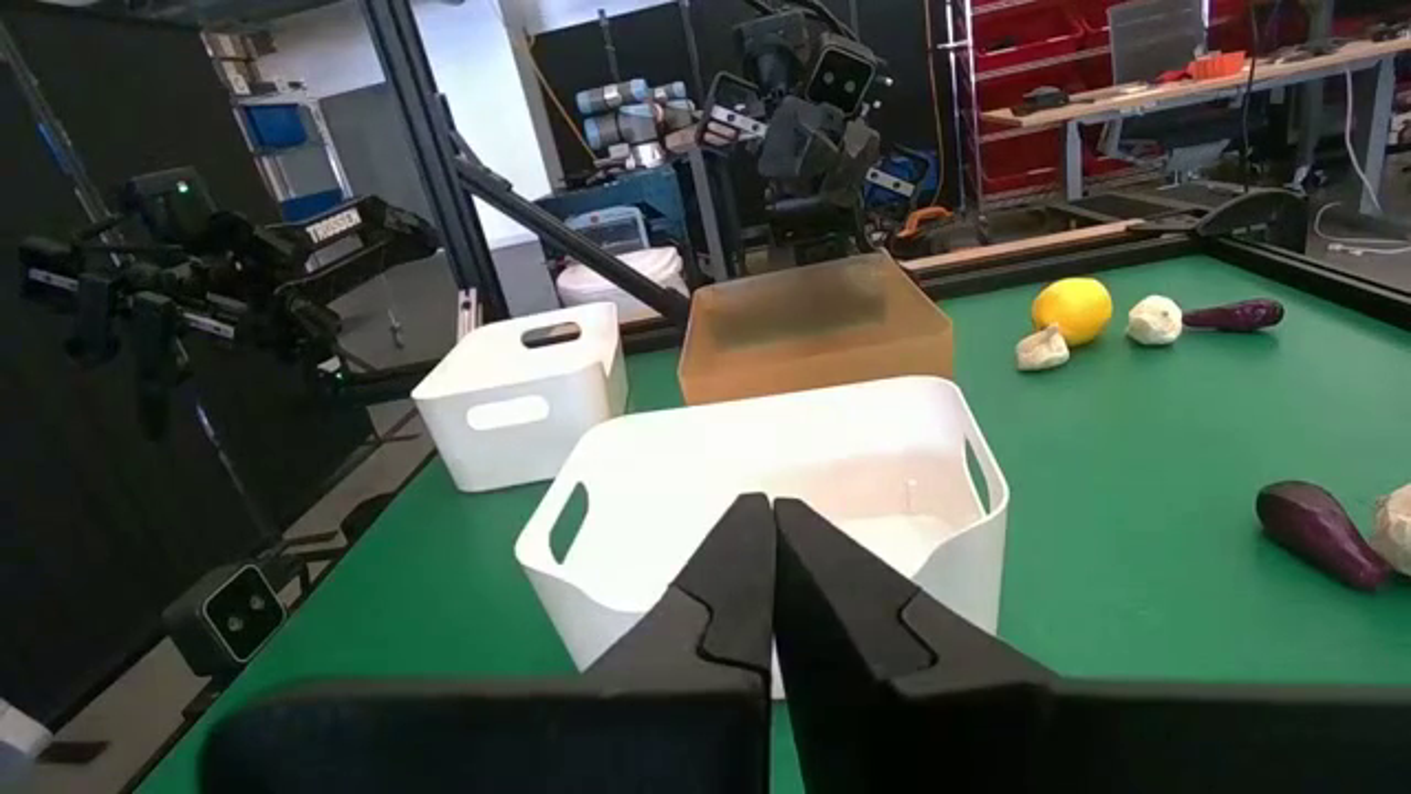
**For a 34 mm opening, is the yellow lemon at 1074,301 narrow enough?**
No

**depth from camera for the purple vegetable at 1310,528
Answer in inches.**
11.8

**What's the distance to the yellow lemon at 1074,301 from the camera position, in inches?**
21.1

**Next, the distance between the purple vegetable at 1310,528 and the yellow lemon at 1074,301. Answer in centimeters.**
27.2

